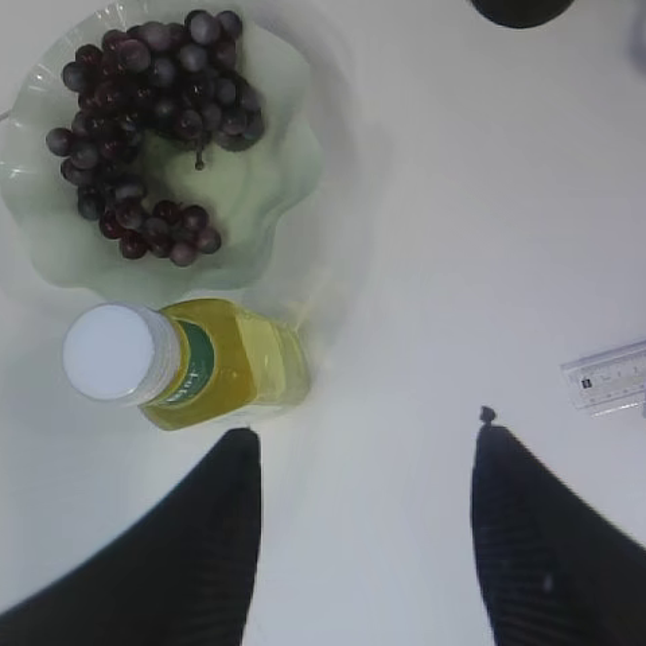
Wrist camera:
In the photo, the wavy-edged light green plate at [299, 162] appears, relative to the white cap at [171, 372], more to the right.
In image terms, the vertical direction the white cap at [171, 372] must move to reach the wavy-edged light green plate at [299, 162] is up.
